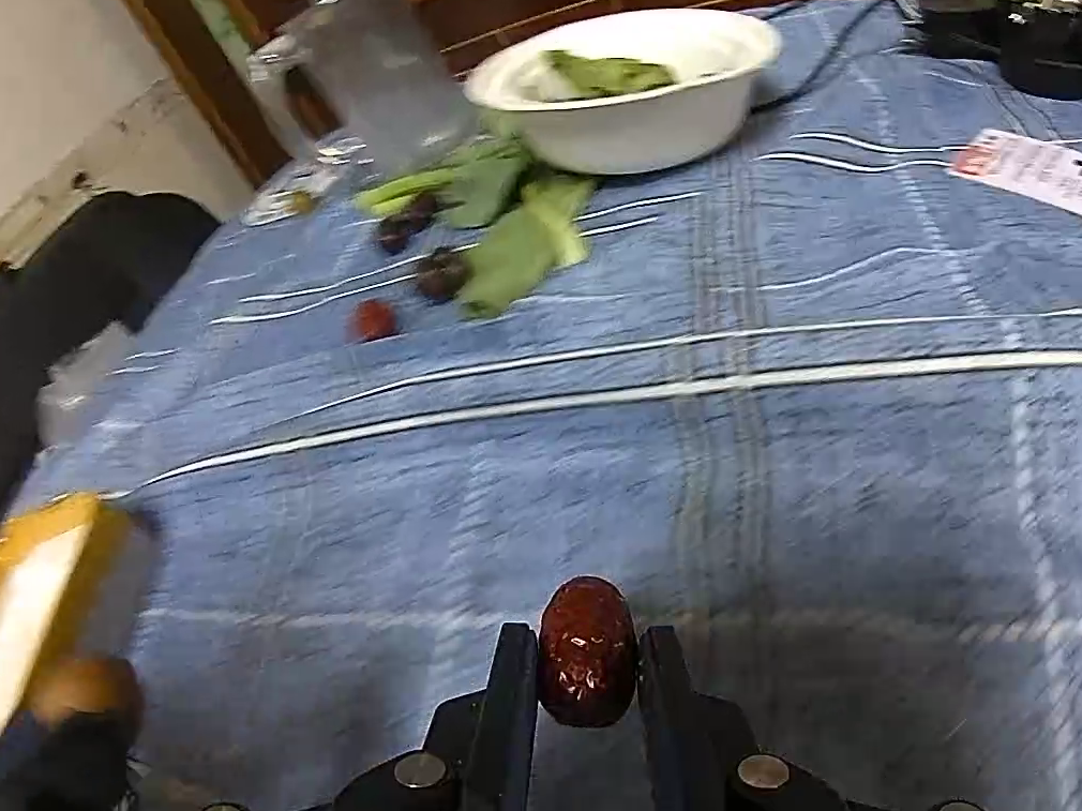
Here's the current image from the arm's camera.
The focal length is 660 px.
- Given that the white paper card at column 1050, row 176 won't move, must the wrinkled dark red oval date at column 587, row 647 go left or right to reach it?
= right
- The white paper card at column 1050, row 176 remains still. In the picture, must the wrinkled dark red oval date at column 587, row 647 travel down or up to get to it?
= up
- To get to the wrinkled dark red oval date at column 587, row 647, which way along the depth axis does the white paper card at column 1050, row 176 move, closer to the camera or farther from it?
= closer
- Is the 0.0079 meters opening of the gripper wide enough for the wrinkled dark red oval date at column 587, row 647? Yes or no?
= no
